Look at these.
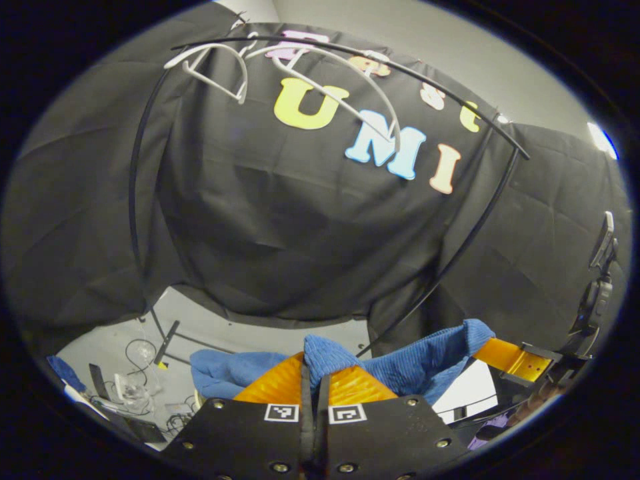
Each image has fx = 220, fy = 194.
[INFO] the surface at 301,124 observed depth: 74 centimeters
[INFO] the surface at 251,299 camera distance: 117 centimeters
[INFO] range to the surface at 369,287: 122 centimeters
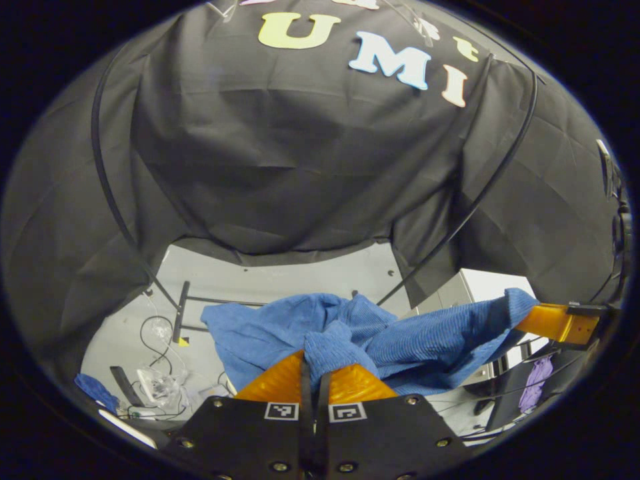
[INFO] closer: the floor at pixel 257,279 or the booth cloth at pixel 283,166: the booth cloth
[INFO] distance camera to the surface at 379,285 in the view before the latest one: 123 centimeters
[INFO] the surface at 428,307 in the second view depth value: 70 centimeters
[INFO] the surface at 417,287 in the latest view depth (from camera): 115 centimeters
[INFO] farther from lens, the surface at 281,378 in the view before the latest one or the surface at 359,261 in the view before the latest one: the surface at 359,261 in the view before the latest one
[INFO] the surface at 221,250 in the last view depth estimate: 107 centimeters
